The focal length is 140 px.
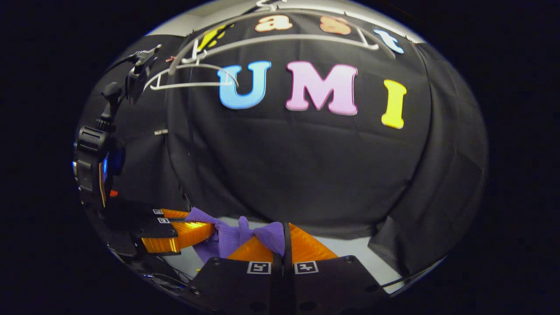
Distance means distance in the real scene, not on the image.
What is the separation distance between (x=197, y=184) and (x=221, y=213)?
33.0 centimetres

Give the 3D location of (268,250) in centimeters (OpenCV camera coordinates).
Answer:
(-0.9, 7.9, 8.8)

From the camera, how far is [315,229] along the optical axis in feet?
2.809

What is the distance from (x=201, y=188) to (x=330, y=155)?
3.129 ft

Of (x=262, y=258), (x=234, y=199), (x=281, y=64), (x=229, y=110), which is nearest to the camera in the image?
(x=262, y=258)

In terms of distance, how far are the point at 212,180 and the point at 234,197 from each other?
215mm

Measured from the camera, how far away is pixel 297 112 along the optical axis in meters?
0.650

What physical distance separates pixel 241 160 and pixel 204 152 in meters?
0.277

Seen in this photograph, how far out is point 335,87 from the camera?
559 millimetres

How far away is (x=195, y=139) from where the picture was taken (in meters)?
0.794

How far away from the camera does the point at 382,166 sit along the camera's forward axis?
2.267 feet

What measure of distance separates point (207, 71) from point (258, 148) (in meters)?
0.637

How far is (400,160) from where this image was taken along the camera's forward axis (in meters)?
0.651

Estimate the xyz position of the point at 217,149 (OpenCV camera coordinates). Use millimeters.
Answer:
(-388, -77, 792)

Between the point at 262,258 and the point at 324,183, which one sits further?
the point at 324,183

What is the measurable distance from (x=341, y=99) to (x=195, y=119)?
0.848 m

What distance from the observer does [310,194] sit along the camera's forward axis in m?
0.816

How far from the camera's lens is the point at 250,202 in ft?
2.972

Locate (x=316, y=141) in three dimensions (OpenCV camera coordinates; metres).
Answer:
(0.177, -0.109, 0.689)

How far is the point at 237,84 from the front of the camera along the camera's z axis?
61.2 cm

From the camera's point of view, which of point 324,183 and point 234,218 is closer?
point 324,183

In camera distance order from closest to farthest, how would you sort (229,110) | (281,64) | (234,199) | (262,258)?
(262,258), (281,64), (229,110), (234,199)

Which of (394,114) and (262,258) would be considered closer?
(262,258)
